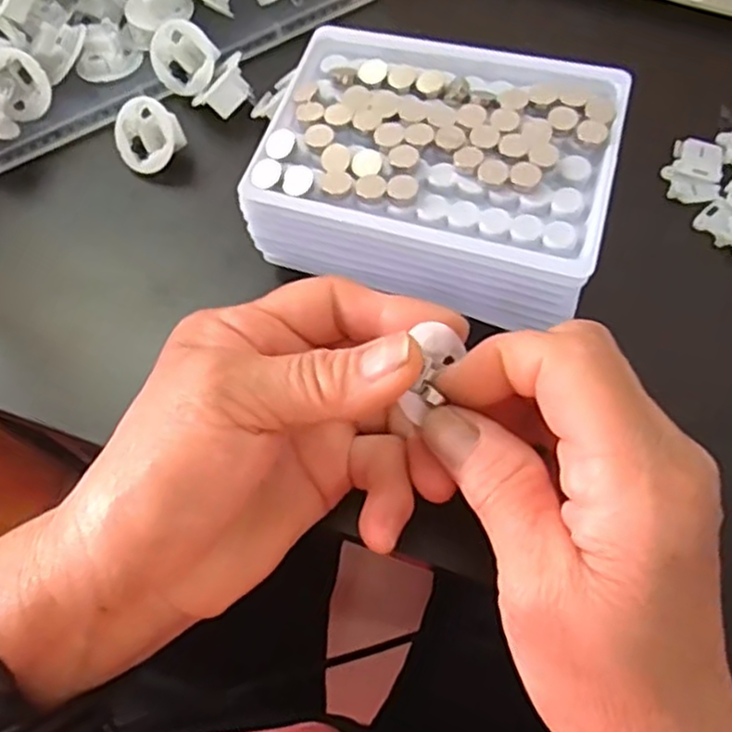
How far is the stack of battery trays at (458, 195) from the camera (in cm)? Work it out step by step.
Edge pixels: (253, 153), (606, 219)
Actual size: about 14.6 cm
Size in pixels = sqrt((606 - 253)^2 + (219 - 153)^2) = 359 px
Focal length: about 720 px
Depth = focal length * actual size / size in pixels = 720 * 14.6 / 359 = 29.3 cm
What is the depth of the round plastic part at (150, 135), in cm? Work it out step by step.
Edge pixels: (119, 111), (171, 160)
Actual size: about 3.3 cm
Size in pixels = sqrt((171 - 119)^2 + (160 - 111)^2) = 71 px
Depth = focal length * actual size / size in pixels = 720 * 3.3 / 71 = 33.5 cm
